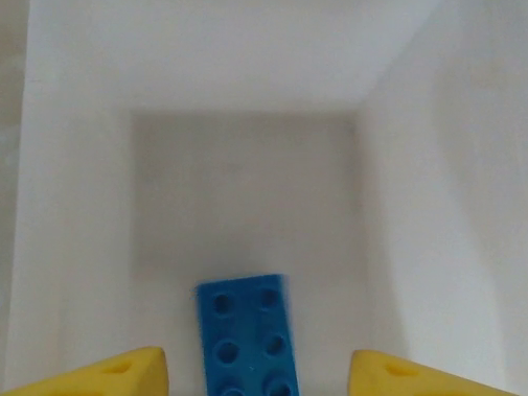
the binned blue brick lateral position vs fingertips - left by 0.4 cm
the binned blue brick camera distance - 14.3 cm
